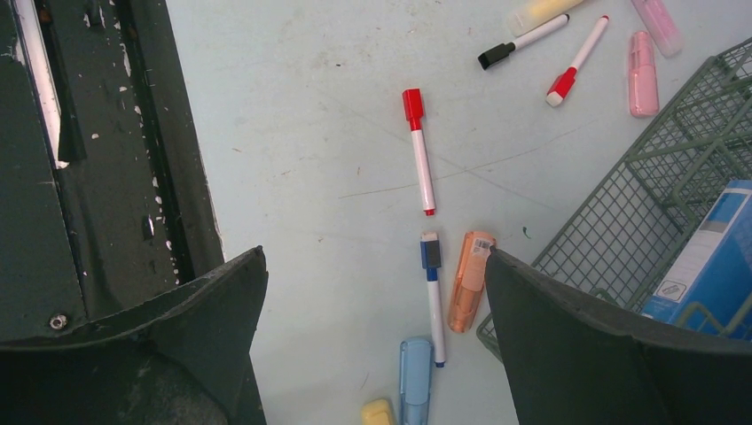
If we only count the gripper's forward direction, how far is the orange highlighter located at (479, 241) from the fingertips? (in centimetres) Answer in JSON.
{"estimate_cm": 10.1}
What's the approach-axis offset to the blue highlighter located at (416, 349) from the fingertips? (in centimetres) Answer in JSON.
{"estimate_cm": 2.5}
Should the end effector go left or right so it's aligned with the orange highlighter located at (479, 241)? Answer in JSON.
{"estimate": "right"}
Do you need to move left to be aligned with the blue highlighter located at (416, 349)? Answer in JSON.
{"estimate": false}
